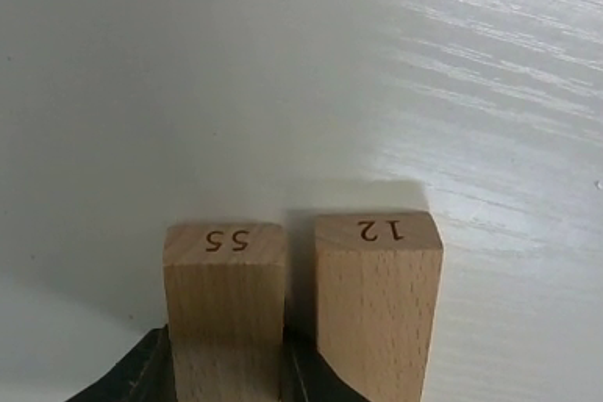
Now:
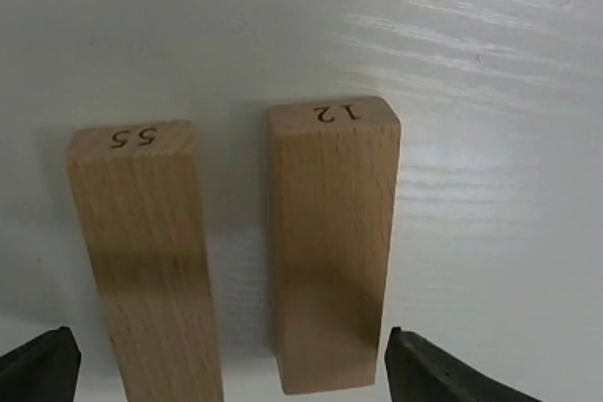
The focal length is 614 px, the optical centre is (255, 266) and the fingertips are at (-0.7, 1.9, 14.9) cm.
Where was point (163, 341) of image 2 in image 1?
out of view
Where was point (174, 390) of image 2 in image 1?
out of view
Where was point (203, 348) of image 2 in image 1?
out of view
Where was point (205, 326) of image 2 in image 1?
out of view
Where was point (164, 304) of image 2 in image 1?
[235, 392]
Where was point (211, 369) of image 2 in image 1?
out of view
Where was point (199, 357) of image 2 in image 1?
out of view
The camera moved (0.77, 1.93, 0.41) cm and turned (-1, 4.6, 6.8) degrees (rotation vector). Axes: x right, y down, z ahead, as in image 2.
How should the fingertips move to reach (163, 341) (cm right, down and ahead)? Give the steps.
In image 1: out of view, so can't triangulate
Depth by eye ≈ 14.4 cm
Right of the camera = (x - centre x) * depth / focal length = (163 - 255) * 14.4 / 614 = -2.2 cm
Down from the camera = (y - centre y) * depth / focal length = (341 - 266) * 14.4 / 614 = 1.8 cm
Offset = (right, down, depth) - fingertips = (-2.2, 1.8, 14.4) - (-0.7, 1.9, 14.9) = (-1.5, -0.1, -0.5) cm
If I closed now, would that point be between the fingertips? yes
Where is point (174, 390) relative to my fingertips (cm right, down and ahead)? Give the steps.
In image 1: out of view, so can't triangulate
Depth by eye ≈ 15.4 cm
Right of the camera = (x - centre x) * depth / focal length = (174 - 255) * 15.4 / 614 = -2.0 cm
Down from the camera = (y - centre y) * depth / focal length = (390 - 266) * 15.4 / 614 = 3.1 cm
Offset = (right, down, depth) - fingertips = (-2.0, 3.1, 15.4) - (-0.7, 1.9, 14.9) = (-1.3, 1.2, 0.5) cm
If I closed now, would that point be between the fingertips? maybe
